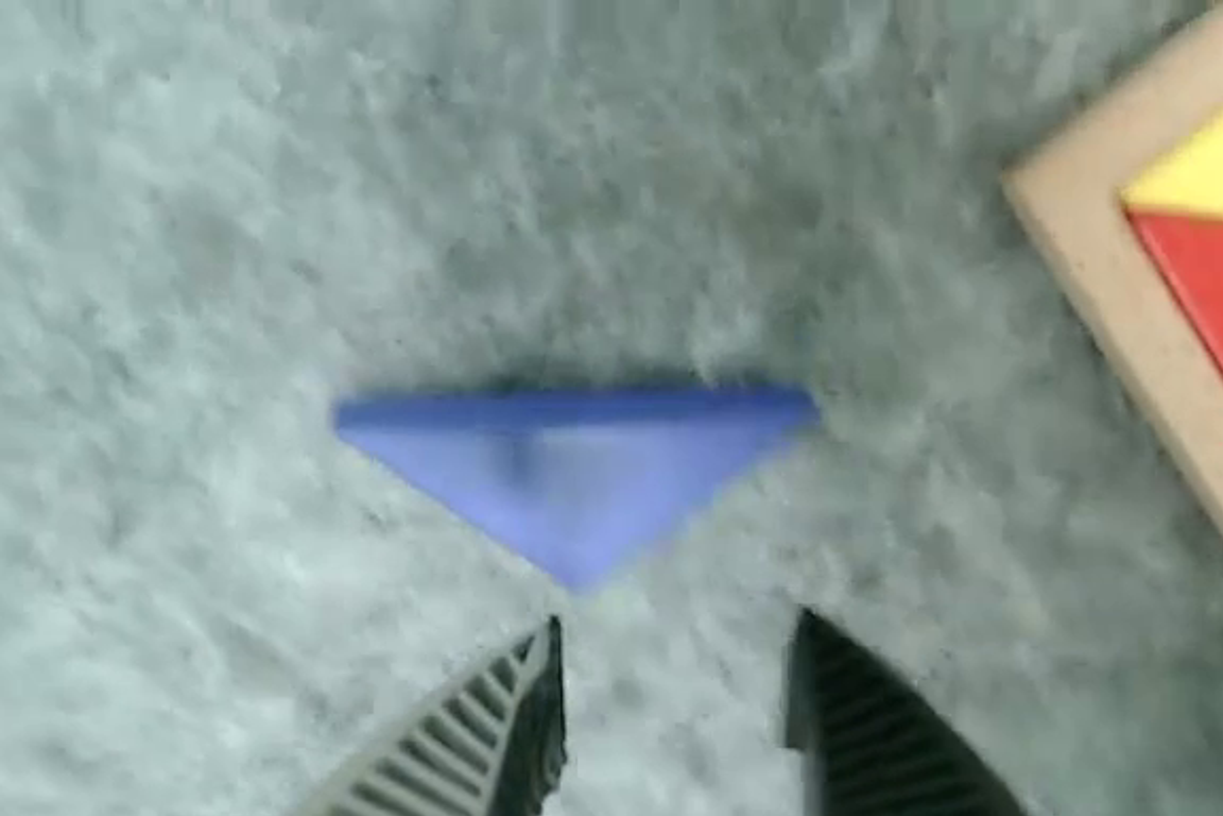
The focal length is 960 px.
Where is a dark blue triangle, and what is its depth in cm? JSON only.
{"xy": [576, 470], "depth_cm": 14.8}
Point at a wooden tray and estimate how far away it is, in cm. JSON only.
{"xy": [1173, 372], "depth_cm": 14.6}
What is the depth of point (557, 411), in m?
0.15
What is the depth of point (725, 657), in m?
0.17
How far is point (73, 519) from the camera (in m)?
0.17
